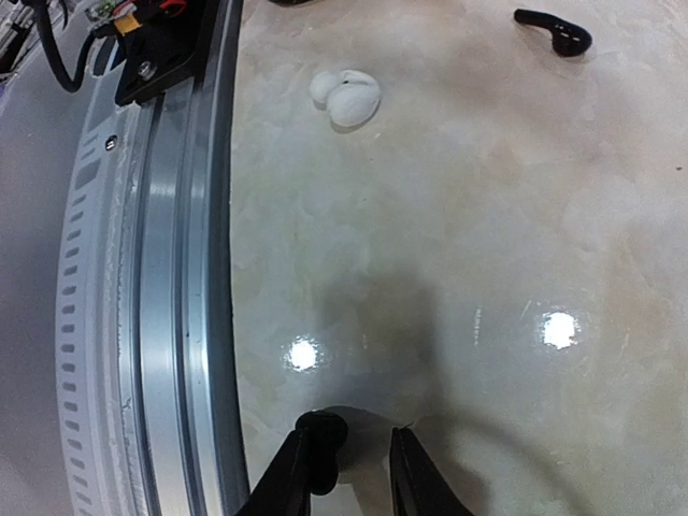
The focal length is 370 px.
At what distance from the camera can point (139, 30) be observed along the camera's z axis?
191mm

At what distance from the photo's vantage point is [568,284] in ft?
0.306

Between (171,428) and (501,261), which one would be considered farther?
(171,428)

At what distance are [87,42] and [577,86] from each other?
25.4 cm

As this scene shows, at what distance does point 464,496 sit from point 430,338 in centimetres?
5.1

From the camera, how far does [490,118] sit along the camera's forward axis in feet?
0.364

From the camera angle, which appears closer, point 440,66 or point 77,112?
point 440,66

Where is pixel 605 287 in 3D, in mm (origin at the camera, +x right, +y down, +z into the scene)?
(76, 9, 89)

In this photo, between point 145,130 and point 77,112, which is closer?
point 145,130

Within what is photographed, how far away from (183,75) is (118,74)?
0.286 ft

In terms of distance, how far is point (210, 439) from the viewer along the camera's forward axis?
0.397ft

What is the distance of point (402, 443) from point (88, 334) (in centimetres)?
16.5

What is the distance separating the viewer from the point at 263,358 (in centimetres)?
12.0

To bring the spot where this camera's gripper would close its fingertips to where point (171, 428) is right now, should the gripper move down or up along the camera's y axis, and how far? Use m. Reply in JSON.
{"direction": "down", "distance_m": 0.018}

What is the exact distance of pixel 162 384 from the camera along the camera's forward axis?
133 mm

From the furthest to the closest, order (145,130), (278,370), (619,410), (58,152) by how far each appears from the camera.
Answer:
(58,152), (145,130), (278,370), (619,410)

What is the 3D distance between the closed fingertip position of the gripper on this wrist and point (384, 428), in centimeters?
1.4

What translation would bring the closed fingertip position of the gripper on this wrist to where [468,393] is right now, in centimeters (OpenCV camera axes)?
(3.4, -1.3, 0.3)

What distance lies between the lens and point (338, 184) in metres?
0.124

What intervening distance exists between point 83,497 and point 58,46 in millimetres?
469

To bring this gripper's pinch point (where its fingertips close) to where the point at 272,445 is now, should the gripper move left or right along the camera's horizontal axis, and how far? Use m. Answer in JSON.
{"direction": "left", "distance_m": 0.026}

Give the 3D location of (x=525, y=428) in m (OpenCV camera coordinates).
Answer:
(0.051, 0.049, 0.089)

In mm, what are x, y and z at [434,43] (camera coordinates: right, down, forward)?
(35, -83, 124)

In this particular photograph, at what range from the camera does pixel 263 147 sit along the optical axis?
139 millimetres

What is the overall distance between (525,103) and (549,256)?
0.053m

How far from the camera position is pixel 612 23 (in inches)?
3.95

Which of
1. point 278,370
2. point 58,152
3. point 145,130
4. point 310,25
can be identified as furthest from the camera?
point 58,152
